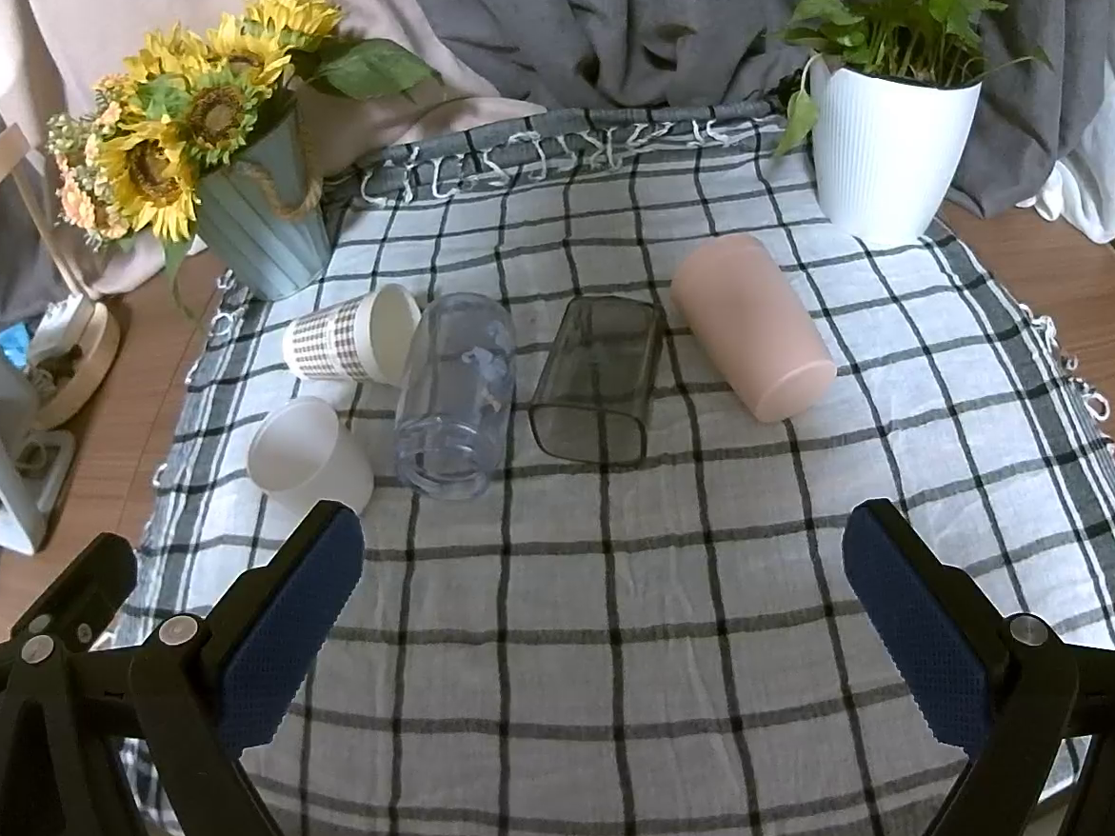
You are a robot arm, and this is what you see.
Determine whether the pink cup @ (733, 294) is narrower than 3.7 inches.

yes

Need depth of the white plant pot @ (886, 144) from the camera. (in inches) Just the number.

14.7

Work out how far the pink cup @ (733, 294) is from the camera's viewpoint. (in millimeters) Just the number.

348

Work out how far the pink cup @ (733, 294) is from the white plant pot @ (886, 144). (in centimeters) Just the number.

17.2

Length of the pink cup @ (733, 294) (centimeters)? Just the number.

12.0

